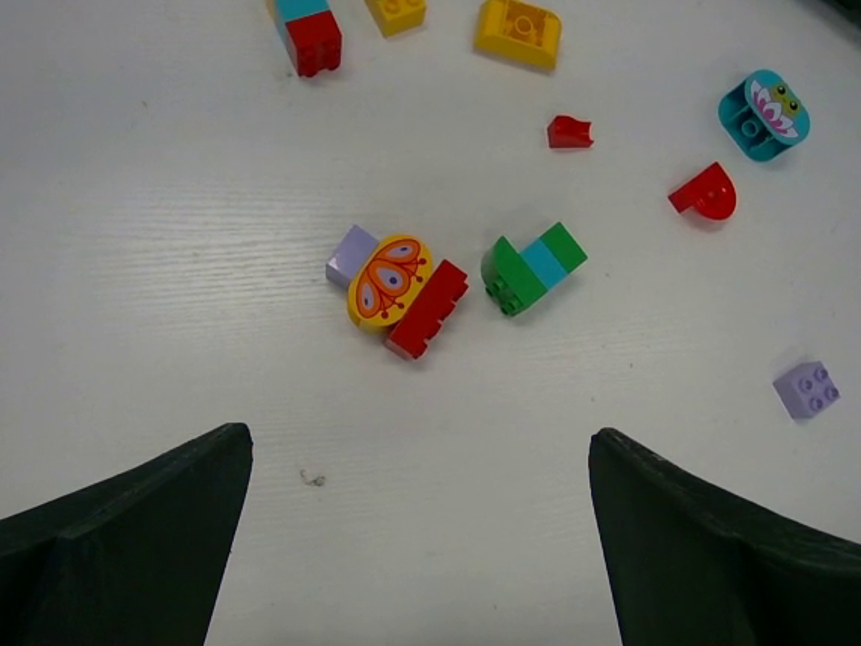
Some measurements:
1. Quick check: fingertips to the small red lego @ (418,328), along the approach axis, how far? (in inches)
6.7 inches
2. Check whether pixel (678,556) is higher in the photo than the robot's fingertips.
no
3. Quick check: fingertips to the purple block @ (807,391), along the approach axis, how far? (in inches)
7.0 inches
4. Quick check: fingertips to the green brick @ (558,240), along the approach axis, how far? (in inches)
9.1 inches
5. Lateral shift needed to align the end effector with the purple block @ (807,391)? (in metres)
0.274 metres to the right
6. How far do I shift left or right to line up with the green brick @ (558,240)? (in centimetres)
8.4 centimetres to the right
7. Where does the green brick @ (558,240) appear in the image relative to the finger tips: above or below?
above
